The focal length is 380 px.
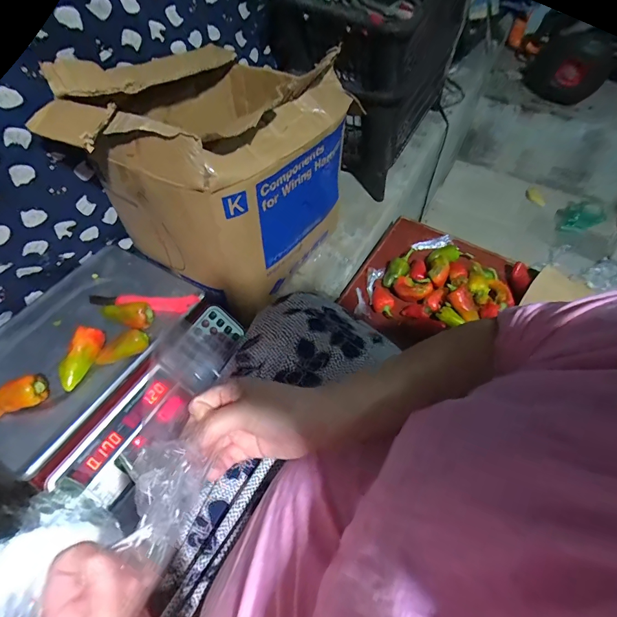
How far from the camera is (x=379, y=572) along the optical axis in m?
0.201

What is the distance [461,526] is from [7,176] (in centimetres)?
64.7

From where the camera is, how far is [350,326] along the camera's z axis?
0.527 metres

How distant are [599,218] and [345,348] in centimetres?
164.2

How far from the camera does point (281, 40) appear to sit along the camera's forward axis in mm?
906

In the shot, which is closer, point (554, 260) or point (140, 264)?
point (140, 264)

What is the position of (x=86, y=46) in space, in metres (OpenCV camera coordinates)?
(-0.322, -0.379, 0.551)

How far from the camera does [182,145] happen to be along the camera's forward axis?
0.458 meters

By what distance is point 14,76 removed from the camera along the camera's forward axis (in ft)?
1.651

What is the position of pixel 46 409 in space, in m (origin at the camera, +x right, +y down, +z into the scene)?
(-0.351, 0.135, 0.509)

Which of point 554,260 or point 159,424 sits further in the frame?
point 554,260

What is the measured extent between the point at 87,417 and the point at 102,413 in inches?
0.73

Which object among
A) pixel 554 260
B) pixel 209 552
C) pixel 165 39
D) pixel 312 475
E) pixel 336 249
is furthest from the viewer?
pixel 554 260

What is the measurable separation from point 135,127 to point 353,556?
1.615ft

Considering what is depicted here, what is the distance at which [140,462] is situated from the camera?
544mm

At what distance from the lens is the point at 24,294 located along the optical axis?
61.8cm

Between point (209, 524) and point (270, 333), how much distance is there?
0.781 feet

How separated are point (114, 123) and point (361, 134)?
0.595 metres

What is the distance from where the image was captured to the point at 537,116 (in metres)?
1.821

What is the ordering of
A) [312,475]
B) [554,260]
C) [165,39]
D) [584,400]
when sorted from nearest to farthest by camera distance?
1. [584,400]
2. [312,475]
3. [165,39]
4. [554,260]

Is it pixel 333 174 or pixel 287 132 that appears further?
pixel 333 174

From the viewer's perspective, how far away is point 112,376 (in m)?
0.544

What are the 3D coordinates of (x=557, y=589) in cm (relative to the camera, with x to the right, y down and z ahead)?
(9.8, 11.1, 15.0)
